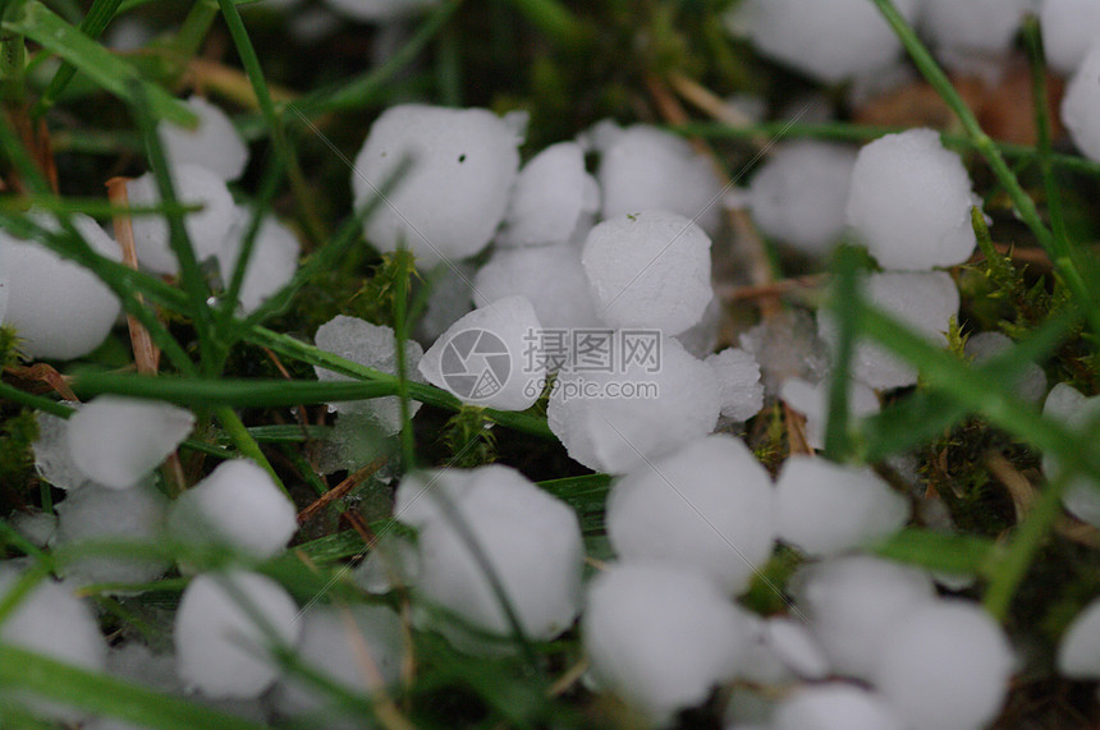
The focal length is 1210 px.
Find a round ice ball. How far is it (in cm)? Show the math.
Pixel: (438, 179)
Edge pixels: (366, 233), (514, 120)
Size in pixels = √((514 - 366)² + (233 - 120)²) = 186 px
True size ≈ 1.4 cm
Depth = focal length × true size / size in pixels = 1210 × 1.4 / 186 = 9.1 cm
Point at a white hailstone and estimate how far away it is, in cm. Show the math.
Pixel: (504, 543)
Edge pixels: (403, 480), (576, 611)
Size in pixels = √((576 - 403)² + (611 - 480)²) = 217 px
True size ≈ 1.2 cm
Depth = focal length × true size / size in pixels = 1210 × 1.2 / 217 = 6.7 cm
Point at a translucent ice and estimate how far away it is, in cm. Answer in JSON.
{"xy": [697, 512], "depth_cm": 6.7}
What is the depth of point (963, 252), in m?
0.09
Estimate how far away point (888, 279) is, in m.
0.09
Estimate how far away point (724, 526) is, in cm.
6.7
